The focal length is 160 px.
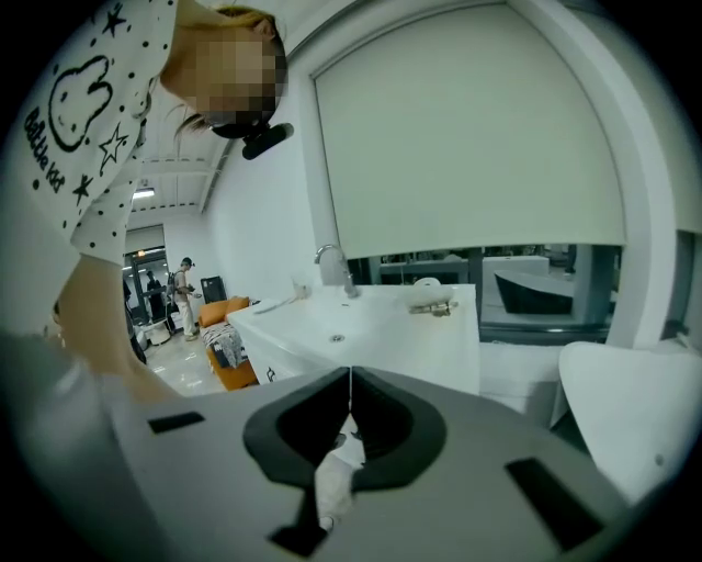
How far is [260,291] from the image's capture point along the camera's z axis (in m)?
1.53

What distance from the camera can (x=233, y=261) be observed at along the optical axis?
1922 millimetres

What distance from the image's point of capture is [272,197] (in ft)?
3.49

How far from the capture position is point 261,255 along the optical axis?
1.34m

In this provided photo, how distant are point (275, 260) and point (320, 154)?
0.82 m

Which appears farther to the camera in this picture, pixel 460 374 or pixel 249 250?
pixel 249 250

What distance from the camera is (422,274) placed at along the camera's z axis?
127.0cm

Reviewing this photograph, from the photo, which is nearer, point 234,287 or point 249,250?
point 249,250

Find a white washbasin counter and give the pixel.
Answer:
(362,324)

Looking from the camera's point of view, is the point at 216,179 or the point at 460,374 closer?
the point at 460,374

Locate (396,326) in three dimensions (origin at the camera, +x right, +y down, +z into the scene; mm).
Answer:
(118, 124, 444)

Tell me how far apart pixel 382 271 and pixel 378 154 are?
3.155 feet

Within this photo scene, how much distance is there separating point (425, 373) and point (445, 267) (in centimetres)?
111.8

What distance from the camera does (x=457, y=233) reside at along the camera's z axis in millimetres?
624

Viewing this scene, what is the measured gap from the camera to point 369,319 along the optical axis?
548 mm

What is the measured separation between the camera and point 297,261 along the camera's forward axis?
1036mm

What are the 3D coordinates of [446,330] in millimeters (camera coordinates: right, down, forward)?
(215, 114, 346)

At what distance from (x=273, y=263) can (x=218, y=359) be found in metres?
0.80
